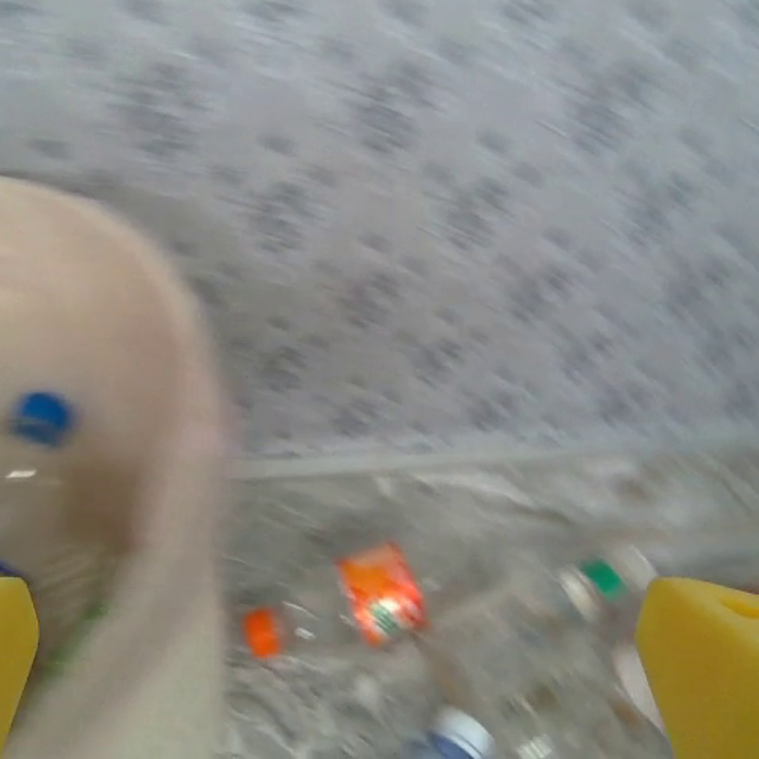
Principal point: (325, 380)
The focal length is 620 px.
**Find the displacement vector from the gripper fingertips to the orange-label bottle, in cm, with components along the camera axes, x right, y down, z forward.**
[3.5, 10.1, 30.2]

